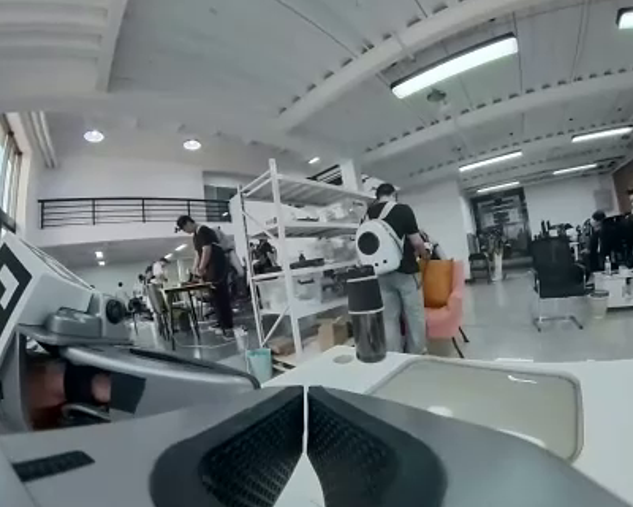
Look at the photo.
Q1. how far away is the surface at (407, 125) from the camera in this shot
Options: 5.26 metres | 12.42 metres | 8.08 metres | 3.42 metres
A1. 3.42 metres

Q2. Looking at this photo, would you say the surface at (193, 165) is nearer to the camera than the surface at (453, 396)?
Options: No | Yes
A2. No

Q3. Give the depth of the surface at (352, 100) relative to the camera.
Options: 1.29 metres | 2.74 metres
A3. 2.74 metres

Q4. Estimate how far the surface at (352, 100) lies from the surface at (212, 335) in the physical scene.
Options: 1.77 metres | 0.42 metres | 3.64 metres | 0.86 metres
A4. 3.64 metres

